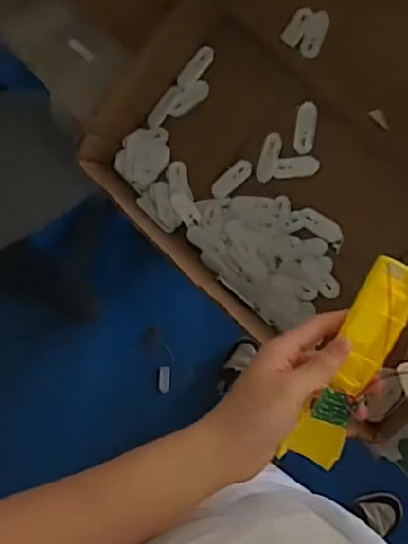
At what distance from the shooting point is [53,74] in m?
0.749

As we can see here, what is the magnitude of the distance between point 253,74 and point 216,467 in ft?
1.415

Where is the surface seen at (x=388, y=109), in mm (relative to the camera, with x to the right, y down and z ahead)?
(191, -166, 664)

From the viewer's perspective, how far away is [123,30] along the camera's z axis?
73.1 centimetres

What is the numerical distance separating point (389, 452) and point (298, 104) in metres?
0.369

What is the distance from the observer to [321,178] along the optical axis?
2.133 ft

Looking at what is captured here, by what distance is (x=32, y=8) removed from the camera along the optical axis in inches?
29.09

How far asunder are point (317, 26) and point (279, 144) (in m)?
0.137

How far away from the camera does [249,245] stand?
0.654 metres

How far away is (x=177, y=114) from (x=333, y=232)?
21.2 cm

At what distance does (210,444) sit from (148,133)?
0.409 meters

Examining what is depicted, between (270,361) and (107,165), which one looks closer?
(270,361)

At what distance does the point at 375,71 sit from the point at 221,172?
0.191 m

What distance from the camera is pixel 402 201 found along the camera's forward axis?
2.077 feet

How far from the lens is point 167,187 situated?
68.9 cm

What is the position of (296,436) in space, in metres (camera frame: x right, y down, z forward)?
(0.068, 0.122, 0.444)

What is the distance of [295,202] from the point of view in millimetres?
657

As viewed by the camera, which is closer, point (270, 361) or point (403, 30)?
point (270, 361)

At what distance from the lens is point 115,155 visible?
0.697 m

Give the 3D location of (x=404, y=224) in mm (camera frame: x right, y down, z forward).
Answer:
(202, -45, 632)
